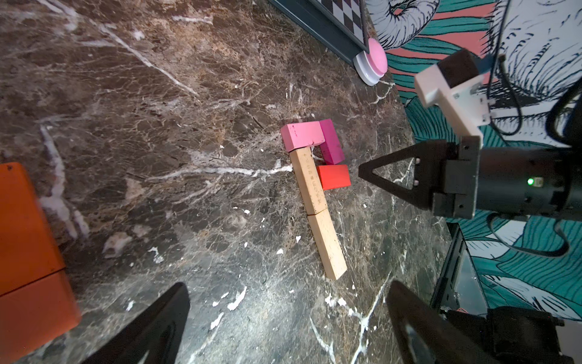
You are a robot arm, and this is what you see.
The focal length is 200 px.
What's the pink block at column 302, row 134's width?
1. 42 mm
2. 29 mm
2. 29 mm
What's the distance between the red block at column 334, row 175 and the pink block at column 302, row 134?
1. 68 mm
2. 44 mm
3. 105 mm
1. 68 mm
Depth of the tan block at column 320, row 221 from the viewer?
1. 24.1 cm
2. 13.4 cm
1. 24.1 cm
